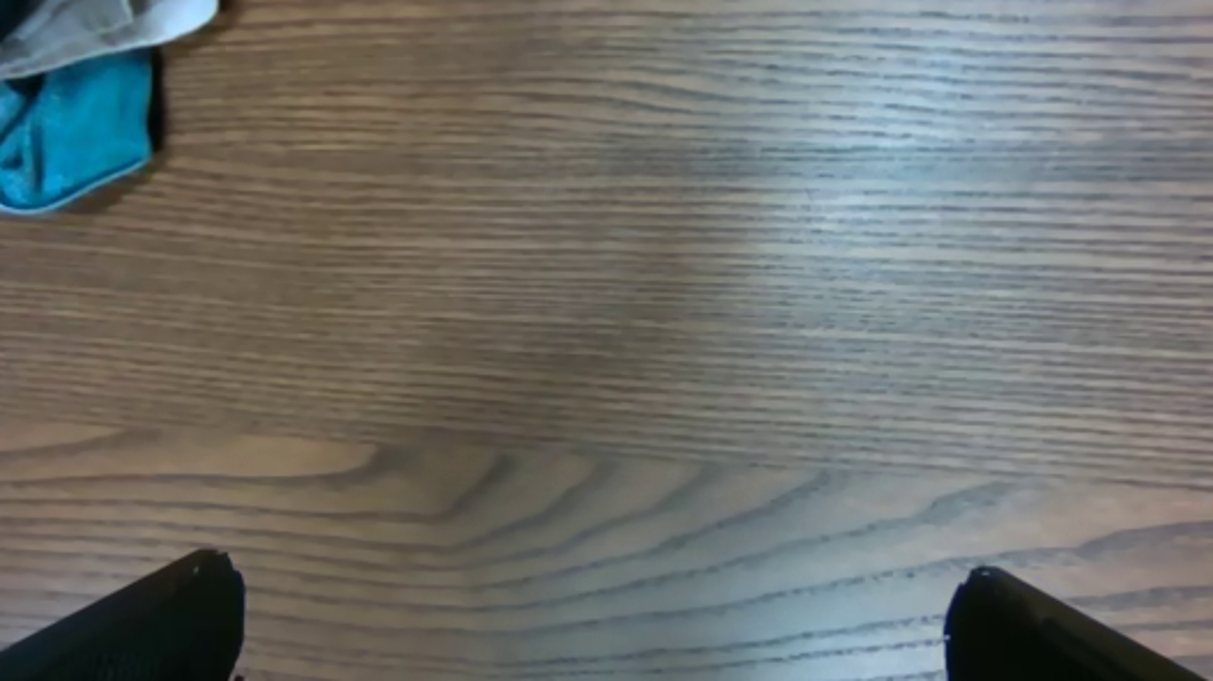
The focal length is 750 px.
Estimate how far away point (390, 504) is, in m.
0.234
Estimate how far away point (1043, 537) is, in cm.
20.4
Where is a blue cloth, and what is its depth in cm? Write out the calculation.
Position in the image: (28, 134)
Endpoints: (2, 81), (34, 211)
Size in the image = sqrt((34 - 2)^2 + (211 - 81)^2) = 134 px
True size: about 3.5 cm
Depth = focal length * true size / size in the image = 750 * 3.5 / 134 = 19.6 cm
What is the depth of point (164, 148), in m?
0.233
